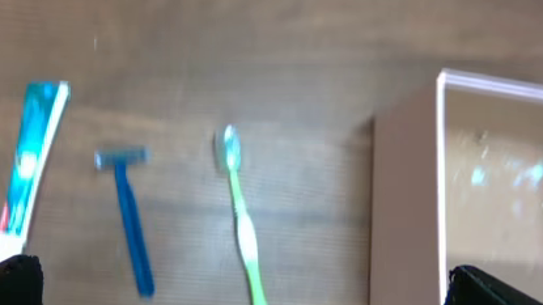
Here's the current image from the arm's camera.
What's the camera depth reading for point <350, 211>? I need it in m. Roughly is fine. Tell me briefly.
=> The depth at point <350, 211> is 0.37m.
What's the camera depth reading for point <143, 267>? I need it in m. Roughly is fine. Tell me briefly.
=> The depth at point <143, 267> is 0.32m.
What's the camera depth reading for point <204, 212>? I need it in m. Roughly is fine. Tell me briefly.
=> The depth at point <204, 212> is 0.34m.
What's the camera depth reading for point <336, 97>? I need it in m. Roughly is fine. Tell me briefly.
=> The depth at point <336, 97> is 0.39m.
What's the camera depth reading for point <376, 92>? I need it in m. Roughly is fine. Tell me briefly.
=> The depth at point <376, 92> is 0.40m.
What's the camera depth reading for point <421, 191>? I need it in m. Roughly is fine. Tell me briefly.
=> The depth at point <421, 191> is 0.30m.
